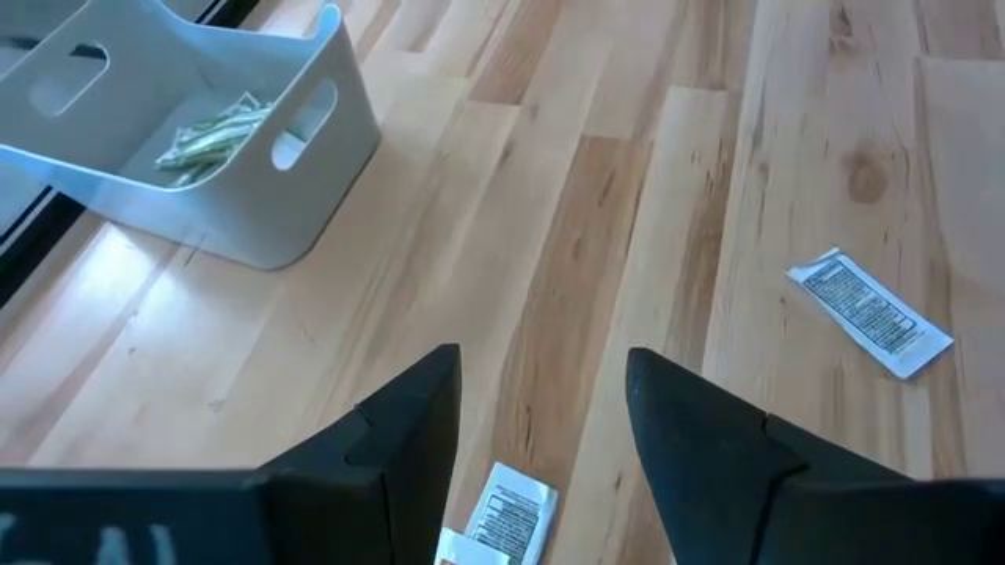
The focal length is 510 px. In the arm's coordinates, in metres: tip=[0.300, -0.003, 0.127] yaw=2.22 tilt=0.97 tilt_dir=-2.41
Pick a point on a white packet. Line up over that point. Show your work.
White packet: pixel (506, 515)
Spot straight below the gripper: (568, 503)
Gap right in the image ≈ -0.026 m
Gap up in the image ≈ -0.004 m
Image right, in the arm's axes = (cos(yaw), sin(yaw)) = (cos(2.22), sin(2.22)) = (-0.605, 0.797)
Image up, in the arm's axes = (-sin(yaw), cos(yaw)) = (-0.797, -0.605)
Move = gap right · image right + gap up · image up = -0.026 · (-0.605, 0.797) + (-0.004) · (-0.797, -0.605) = (0.019, -0.018) m
Goal = tip + move = (0.300, -0.003) + (0.019, -0.018) = (0.319, -0.021) m
Distance to move = √(0.019² + (-0.018)²) = 0.026 m
Lined up already (within 0.02 m)? 0.026 ≥ 0.02, so no
